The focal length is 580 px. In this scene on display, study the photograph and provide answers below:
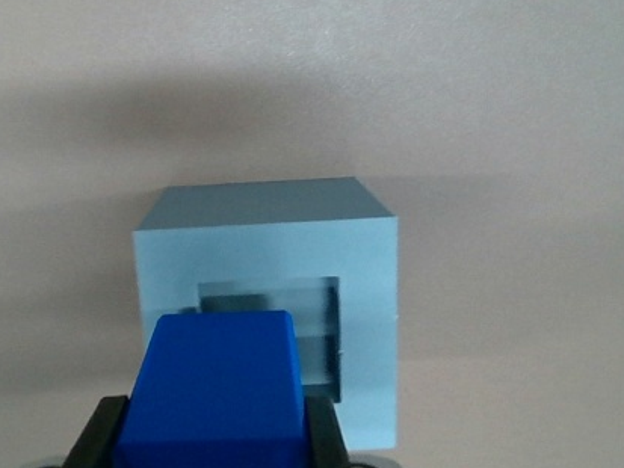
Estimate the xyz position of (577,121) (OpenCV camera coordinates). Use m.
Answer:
(0.125, -0.054, 0.284)

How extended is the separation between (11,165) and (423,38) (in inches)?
7.88

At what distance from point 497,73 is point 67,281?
22.8cm

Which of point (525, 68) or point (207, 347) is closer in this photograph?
point (207, 347)

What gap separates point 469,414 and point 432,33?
19.6cm

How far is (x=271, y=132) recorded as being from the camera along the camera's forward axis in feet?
0.885

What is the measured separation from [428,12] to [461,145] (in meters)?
0.063

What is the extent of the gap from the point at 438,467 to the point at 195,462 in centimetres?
22.9

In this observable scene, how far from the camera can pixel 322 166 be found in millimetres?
277

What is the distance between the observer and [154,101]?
0.261 meters

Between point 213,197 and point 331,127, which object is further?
point 331,127

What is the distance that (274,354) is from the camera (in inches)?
6.75

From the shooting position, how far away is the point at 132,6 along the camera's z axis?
0.816 ft

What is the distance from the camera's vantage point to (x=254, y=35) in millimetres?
258

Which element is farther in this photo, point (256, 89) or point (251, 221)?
point (256, 89)

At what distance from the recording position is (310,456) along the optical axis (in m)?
0.124

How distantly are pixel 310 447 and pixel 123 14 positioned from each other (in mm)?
208

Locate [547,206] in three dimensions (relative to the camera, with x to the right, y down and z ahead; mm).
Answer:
(114, -14, 294)

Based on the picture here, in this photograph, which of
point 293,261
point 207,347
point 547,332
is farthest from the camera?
point 547,332

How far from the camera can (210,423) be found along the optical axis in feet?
0.456

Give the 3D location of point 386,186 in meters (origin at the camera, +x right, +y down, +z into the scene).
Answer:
(0.035, -0.023, 0.283)

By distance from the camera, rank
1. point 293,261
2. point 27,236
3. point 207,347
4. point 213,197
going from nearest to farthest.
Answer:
point 207,347 < point 293,261 < point 213,197 < point 27,236

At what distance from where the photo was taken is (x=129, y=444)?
128 millimetres
